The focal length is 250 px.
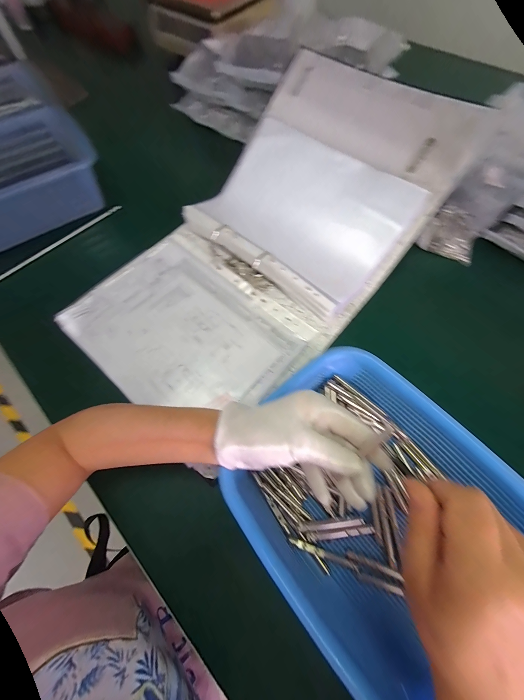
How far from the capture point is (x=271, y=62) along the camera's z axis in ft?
1.523

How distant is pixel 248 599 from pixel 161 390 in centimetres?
38.3

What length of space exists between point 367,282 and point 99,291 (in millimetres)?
423

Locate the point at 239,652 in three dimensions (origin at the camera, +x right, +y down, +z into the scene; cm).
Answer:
(-3.3, 44.5, 37.3)

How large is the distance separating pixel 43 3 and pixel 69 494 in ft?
4.701

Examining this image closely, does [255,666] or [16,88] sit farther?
[16,88]

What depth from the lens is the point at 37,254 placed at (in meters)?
0.435

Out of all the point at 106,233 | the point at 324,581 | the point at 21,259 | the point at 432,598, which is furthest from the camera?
the point at 106,233

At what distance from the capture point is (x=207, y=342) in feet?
1.198

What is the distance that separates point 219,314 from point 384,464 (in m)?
0.284

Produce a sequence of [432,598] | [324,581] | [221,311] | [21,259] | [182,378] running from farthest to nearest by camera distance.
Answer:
1. [21,259]
2. [221,311]
3. [182,378]
4. [324,581]
5. [432,598]

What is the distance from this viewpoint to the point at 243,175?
44.1 cm

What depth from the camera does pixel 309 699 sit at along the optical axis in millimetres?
311

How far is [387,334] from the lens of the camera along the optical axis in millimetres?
536

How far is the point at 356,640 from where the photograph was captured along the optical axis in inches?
8.63

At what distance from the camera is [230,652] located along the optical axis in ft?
1.231

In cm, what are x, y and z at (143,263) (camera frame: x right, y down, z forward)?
(-19.9, -14.4, 42.4)

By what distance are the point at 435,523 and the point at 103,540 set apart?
0.501m

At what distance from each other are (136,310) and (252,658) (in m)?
0.533

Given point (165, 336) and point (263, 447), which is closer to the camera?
point (263, 447)

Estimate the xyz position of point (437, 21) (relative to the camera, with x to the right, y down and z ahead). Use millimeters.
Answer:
(431, -805, 622)

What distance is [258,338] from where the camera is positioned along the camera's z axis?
363 mm

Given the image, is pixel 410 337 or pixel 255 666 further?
pixel 410 337
